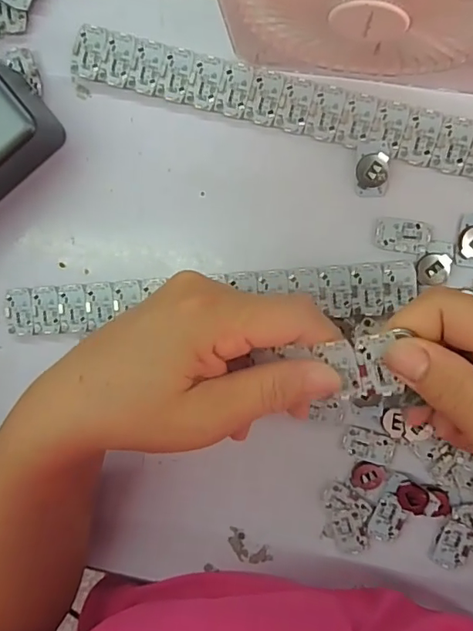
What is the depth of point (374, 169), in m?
0.278
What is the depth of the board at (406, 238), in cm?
28.2
